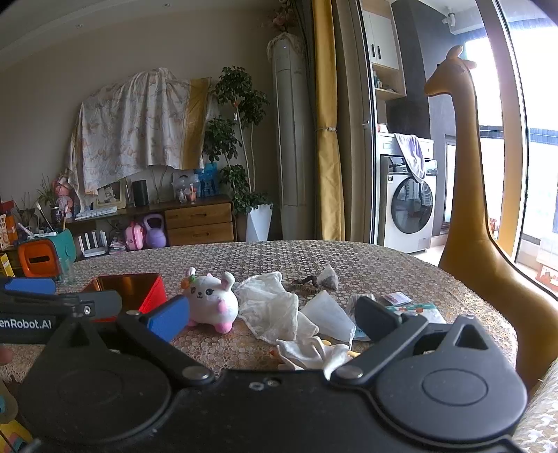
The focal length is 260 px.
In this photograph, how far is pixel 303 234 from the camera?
2.049m

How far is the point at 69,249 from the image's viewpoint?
678 millimetres

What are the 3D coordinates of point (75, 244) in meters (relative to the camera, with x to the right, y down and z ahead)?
(-1.626, 0.055, 1.679)

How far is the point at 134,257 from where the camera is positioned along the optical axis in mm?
815

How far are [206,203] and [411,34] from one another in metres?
2.509

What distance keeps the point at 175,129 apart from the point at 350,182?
4.644 ft

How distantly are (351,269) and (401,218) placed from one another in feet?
4.980

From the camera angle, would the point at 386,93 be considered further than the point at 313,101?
Yes

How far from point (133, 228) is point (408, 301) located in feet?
6.204

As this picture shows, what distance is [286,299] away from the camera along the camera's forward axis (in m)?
0.464

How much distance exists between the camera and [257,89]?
1915 millimetres

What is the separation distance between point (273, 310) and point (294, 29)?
2.244 meters

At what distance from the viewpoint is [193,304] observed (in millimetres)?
417

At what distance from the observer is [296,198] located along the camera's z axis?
6.420 ft

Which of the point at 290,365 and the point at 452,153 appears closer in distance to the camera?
the point at 290,365

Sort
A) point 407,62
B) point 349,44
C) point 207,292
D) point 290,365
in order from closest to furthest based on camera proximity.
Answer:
1. point 290,365
2. point 207,292
3. point 349,44
4. point 407,62

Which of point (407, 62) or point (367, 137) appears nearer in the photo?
point (367, 137)

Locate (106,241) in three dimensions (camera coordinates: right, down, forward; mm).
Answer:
(-1388, 26, 1840)

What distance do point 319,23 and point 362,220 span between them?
4.987 feet

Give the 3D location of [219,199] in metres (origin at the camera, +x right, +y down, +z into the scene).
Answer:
(-0.438, -0.311, 2.030)

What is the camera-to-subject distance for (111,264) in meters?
0.757

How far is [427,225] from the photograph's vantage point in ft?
6.583

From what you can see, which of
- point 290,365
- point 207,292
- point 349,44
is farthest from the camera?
point 349,44
